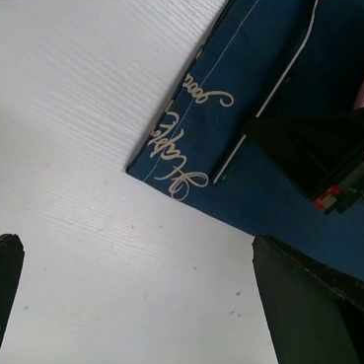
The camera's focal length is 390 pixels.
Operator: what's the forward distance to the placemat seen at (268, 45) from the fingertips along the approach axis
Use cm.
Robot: 19.8 centimetres
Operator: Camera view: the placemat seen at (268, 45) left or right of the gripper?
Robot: right
